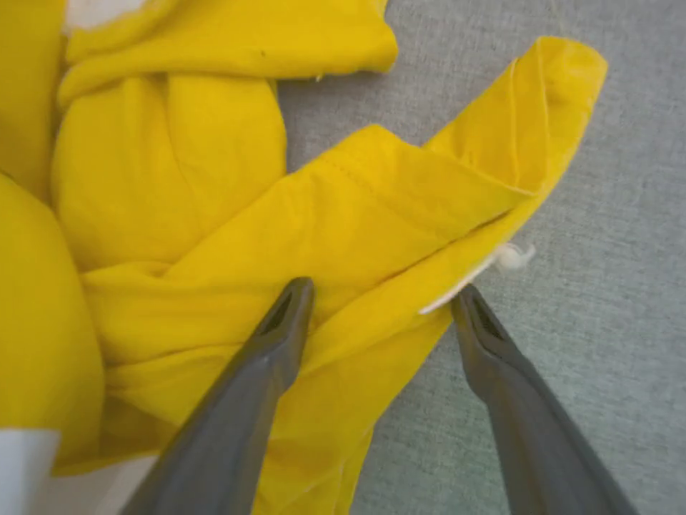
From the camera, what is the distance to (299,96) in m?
0.114

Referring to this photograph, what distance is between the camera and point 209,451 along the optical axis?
60 millimetres

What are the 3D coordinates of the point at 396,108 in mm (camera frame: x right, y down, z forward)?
(17, -47, 109)

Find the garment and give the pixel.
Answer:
[338,200]

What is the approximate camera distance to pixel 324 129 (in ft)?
0.373

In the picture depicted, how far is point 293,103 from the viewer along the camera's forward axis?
0.374 feet

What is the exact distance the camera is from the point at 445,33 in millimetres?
107

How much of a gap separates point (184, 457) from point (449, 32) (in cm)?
12.8

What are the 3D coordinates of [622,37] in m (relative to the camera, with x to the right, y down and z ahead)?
(0.085, -0.067, 0.097)

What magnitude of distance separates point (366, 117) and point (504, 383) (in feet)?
0.282

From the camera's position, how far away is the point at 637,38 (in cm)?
9.7

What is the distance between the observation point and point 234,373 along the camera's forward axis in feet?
0.237

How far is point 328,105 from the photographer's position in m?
0.113
